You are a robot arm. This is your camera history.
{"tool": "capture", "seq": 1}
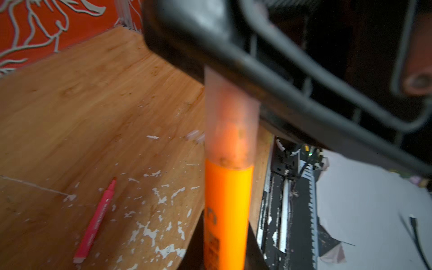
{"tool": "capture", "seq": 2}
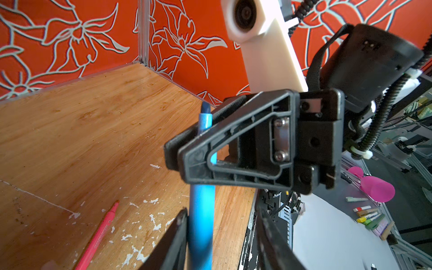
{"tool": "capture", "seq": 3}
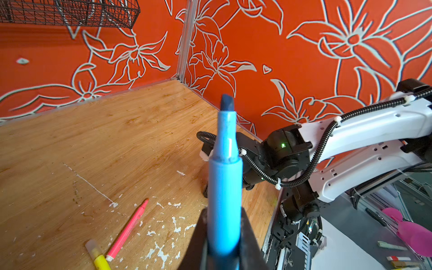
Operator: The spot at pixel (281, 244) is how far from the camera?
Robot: 41.8 centimeters
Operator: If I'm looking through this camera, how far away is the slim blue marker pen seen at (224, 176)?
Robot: 6.3 centimeters
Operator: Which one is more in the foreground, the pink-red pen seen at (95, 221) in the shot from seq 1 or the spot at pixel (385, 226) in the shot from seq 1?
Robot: the pink-red pen seen at (95, 221) in the shot from seq 1
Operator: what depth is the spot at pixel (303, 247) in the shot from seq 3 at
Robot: 43.4 centimeters
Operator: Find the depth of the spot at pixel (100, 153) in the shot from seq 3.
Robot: 43.0 centimeters
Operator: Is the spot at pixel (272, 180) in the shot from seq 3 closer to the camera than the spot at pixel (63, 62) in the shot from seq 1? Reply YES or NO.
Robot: YES
